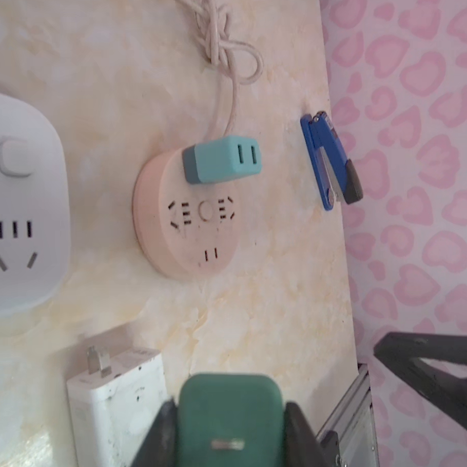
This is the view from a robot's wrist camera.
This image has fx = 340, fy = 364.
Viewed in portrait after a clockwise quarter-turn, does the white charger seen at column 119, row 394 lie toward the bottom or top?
Top.
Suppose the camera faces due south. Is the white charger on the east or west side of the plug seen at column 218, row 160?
East.
